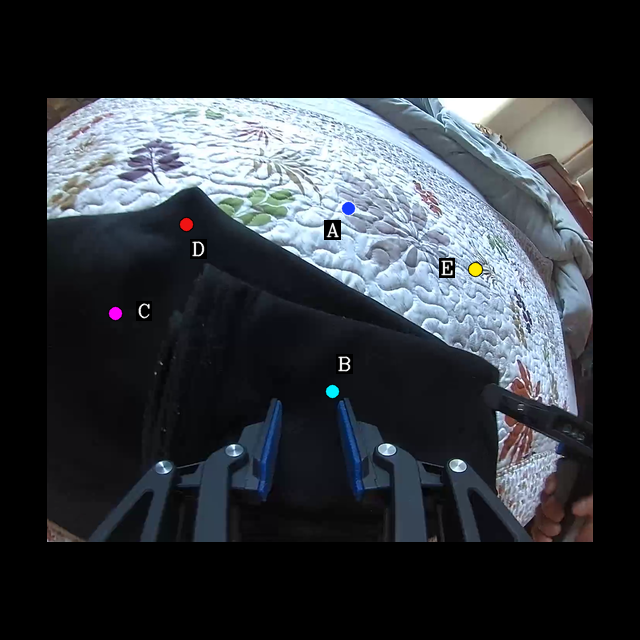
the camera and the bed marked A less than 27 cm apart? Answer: yep
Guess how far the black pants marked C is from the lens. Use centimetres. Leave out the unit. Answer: 9.4
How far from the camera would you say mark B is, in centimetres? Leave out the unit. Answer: 13.3
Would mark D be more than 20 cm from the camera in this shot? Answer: nope
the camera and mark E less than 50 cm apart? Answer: yep
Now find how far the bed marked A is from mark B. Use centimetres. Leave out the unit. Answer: 17.2
